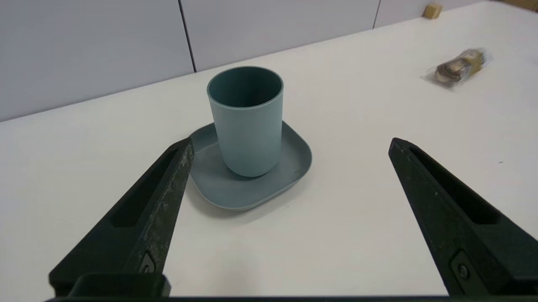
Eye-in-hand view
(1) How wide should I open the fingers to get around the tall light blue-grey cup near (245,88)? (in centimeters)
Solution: Roughly 6.5 cm
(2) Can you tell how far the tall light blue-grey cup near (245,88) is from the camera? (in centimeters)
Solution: Roughly 29.6 cm
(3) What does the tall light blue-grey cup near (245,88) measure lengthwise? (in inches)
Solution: Roughly 4.6 in
